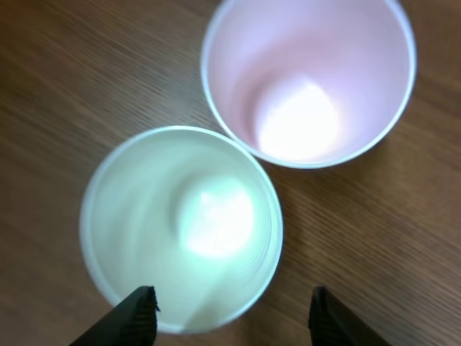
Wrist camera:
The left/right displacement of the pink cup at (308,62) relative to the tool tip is 43mm right.
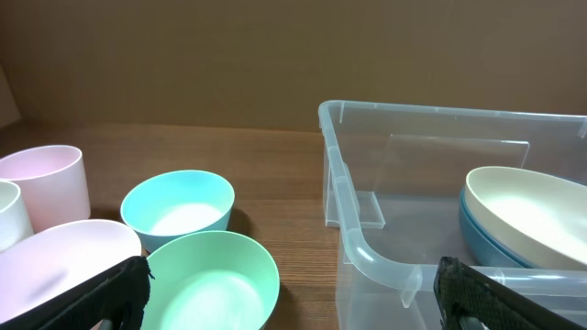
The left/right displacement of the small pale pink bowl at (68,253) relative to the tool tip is 218mm left.
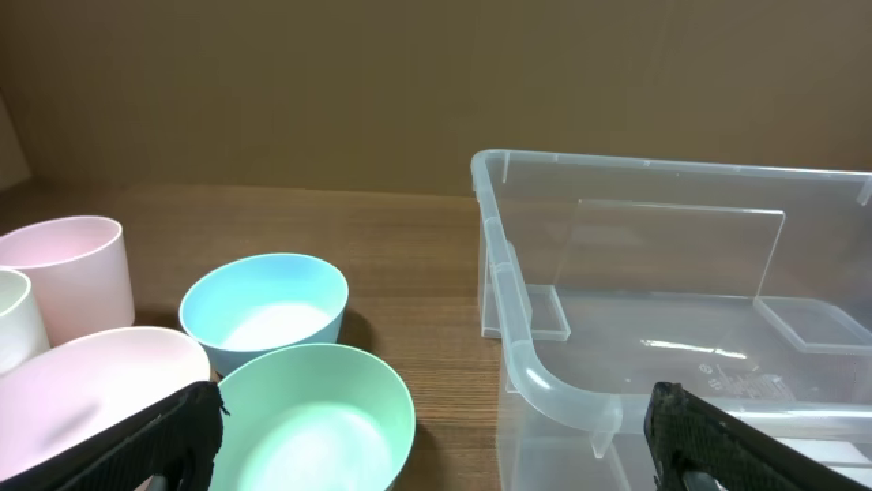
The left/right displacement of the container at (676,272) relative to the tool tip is 228mm right.
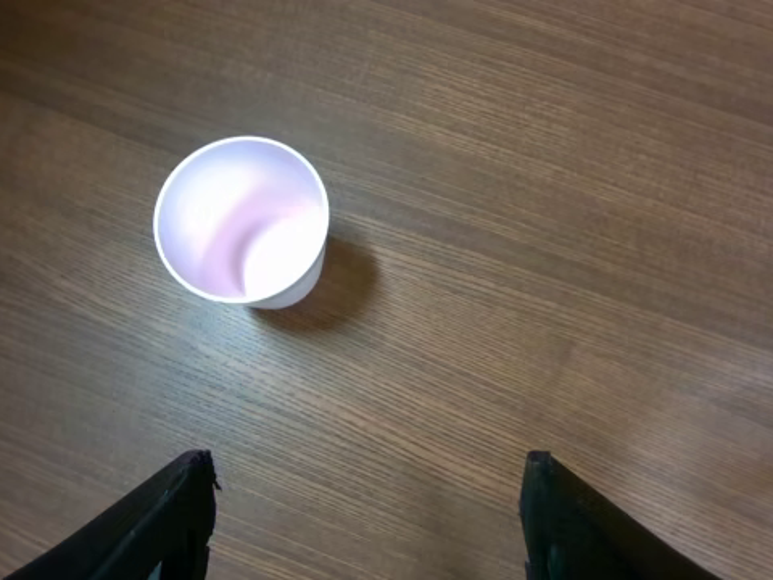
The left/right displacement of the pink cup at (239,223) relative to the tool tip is 76mm left.
